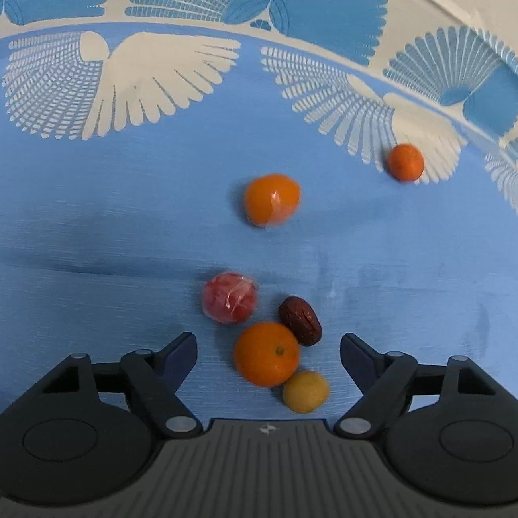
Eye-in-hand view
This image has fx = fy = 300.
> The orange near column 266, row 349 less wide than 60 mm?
Yep.
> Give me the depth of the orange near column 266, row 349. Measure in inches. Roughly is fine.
6 in.
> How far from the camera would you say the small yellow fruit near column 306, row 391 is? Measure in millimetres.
161 mm.
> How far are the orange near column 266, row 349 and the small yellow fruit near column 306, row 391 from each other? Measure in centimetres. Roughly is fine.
4 cm.
